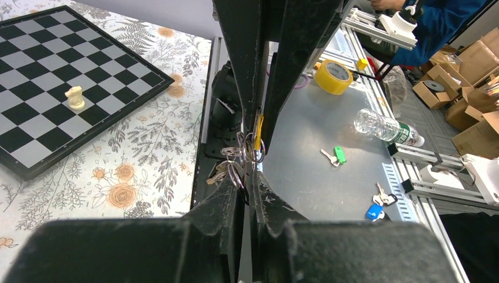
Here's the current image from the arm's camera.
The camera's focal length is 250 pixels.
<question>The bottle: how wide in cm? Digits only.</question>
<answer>6</answer>
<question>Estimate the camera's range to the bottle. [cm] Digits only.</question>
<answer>66</answer>
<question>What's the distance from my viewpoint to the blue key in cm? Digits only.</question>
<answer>55</answer>
